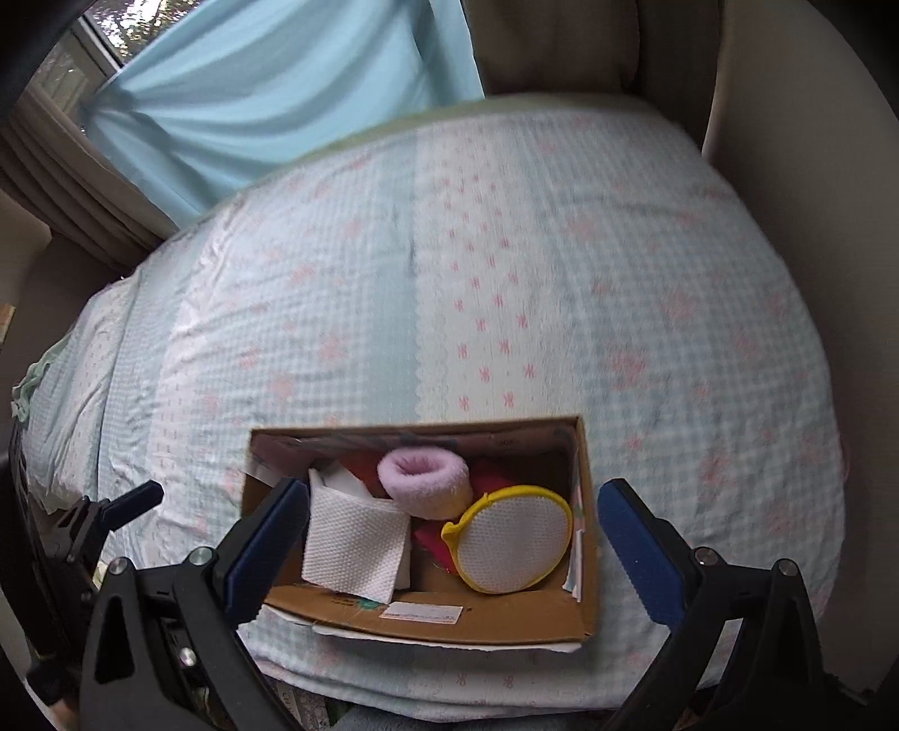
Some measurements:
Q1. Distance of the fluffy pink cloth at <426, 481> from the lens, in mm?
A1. Roughly 255 millimetres.

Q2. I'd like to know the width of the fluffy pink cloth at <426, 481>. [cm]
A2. Roughly 7.0 centimetres.

